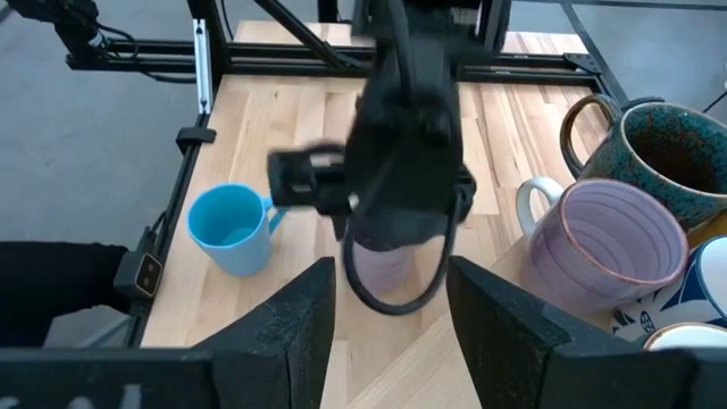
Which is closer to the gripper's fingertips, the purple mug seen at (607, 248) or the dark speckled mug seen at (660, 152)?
the purple mug
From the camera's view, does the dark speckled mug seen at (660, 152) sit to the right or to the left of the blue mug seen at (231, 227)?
right
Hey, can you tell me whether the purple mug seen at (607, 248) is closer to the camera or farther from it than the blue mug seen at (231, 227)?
closer
